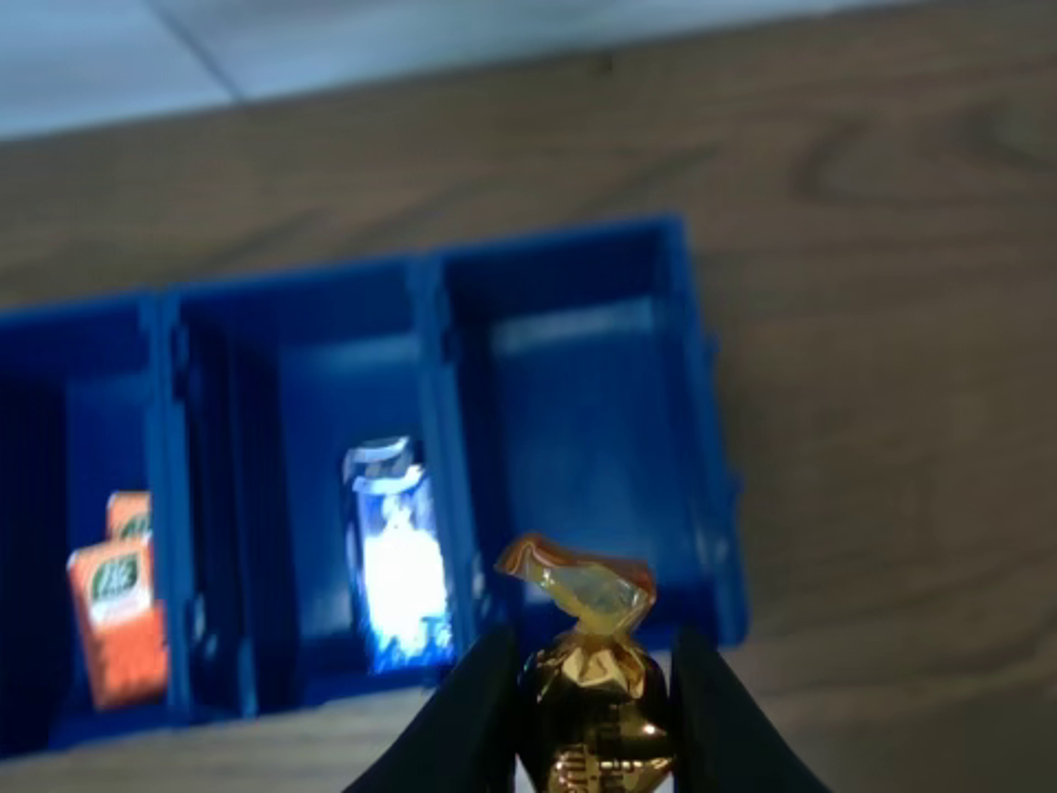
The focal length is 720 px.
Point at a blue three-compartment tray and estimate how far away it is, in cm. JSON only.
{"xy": [511, 351], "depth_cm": 34.5}
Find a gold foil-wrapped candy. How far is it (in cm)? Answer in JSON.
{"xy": [595, 708], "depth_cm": 7.5}
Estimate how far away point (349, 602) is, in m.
0.322
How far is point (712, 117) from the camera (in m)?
0.371
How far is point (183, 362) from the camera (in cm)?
26.4
